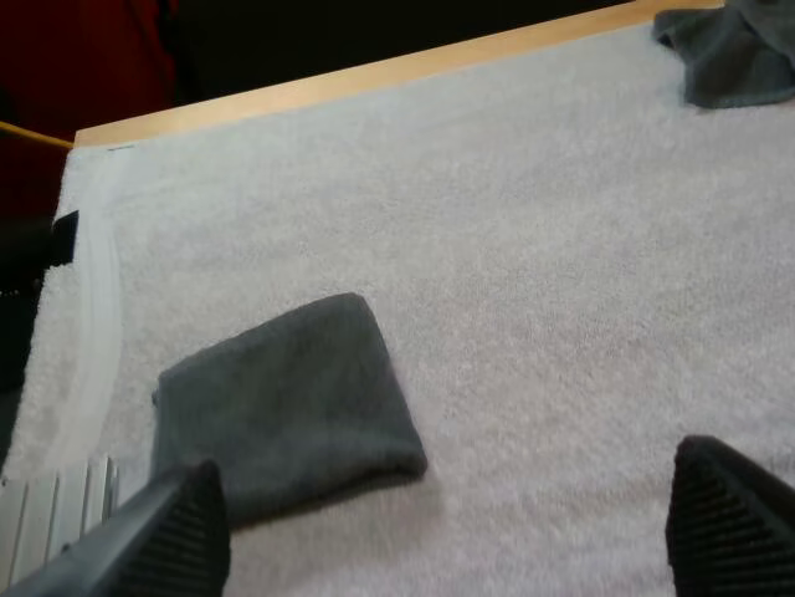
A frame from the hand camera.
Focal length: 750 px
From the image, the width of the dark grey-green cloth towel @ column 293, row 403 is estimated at 15.4cm.
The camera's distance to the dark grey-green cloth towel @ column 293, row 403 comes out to 46.4cm.
